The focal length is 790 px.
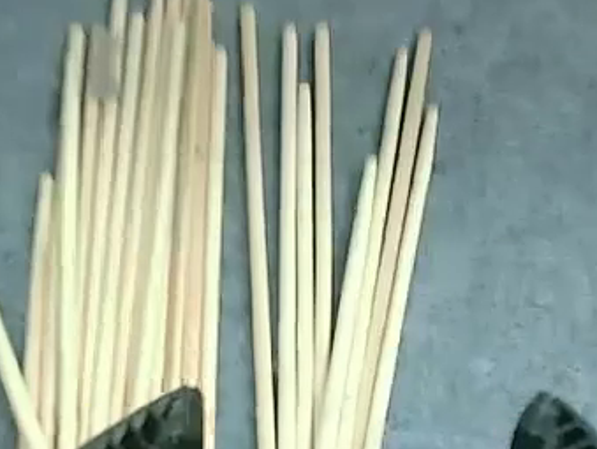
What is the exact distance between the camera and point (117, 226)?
0.870 feet

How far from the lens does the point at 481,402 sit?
0.265m

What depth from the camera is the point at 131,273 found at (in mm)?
259

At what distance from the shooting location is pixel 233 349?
0.257 m

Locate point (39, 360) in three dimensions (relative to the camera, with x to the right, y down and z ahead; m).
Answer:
(-0.081, 0.042, 0.244)

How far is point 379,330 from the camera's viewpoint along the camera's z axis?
26.8 centimetres

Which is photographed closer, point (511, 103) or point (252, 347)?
point (252, 347)

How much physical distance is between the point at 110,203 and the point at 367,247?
0.090 metres

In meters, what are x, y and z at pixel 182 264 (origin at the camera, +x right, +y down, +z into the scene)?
(-0.038, 0.013, 0.258)

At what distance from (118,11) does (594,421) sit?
22.4cm

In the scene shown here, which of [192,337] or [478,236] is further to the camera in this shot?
[478,236]

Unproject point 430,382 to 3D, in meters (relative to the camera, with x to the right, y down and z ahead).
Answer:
(0.044, 0.053, 0.265)

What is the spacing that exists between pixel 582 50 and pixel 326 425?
19.0cm

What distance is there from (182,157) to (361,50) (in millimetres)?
87

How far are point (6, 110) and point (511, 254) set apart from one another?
186 millimetres

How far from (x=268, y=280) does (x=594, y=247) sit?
12.2cm

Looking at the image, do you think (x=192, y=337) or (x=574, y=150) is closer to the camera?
(x=192, y=337)

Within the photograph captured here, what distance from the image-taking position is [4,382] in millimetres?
239

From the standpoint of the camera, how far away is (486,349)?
0.894ft

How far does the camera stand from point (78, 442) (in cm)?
23.5

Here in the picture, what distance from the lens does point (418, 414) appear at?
0.259 m
